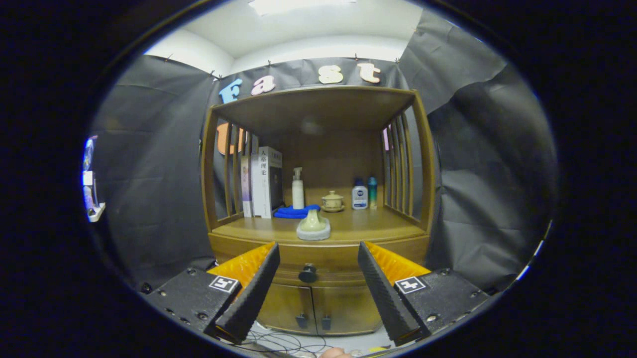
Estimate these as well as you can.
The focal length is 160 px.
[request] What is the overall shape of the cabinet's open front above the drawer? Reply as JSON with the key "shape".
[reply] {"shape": "rectangular"}
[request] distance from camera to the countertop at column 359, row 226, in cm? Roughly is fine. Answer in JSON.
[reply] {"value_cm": 41}
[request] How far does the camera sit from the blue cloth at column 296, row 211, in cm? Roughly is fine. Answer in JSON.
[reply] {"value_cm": 52}
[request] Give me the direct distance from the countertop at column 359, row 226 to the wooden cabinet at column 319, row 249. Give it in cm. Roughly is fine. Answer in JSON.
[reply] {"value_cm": 15}
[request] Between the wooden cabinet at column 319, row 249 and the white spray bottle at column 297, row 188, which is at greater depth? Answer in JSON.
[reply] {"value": "white spray bottle"}
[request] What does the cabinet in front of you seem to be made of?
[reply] Brown wood
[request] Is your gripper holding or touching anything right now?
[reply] No, your gripper is open with nothing between its jaws.
